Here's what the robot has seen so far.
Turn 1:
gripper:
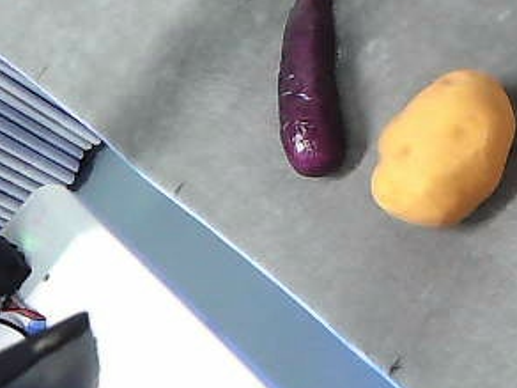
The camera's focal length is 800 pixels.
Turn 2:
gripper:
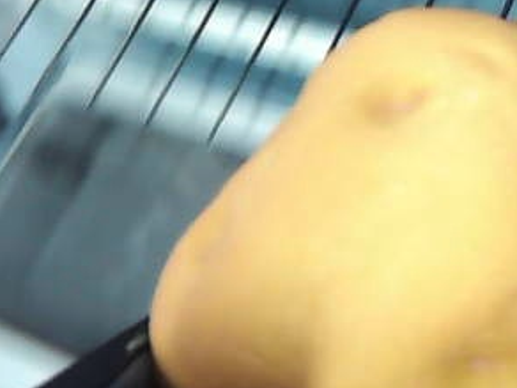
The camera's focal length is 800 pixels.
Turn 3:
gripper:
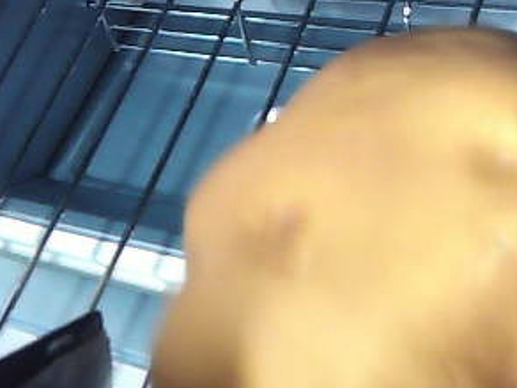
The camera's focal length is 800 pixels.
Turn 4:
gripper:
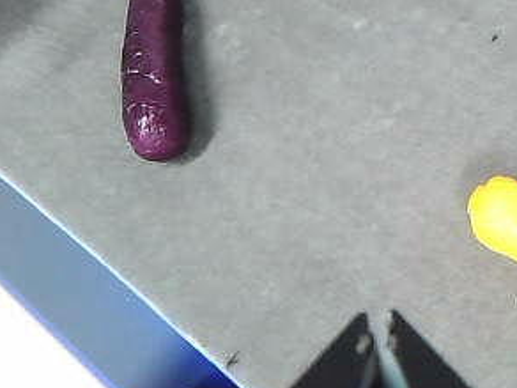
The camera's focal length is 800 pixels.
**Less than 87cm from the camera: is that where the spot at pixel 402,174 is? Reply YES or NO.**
YES.

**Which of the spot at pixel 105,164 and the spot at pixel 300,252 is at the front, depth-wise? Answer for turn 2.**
The spot at pixel 300,252.

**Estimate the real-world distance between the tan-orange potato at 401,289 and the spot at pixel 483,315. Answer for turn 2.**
About 1.0cm.

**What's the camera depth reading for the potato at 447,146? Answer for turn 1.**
About 39.2cm.

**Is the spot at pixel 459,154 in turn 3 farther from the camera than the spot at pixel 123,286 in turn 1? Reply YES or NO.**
NO.

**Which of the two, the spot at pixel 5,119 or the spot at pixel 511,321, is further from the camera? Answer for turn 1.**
The spot at pixel 5,119.

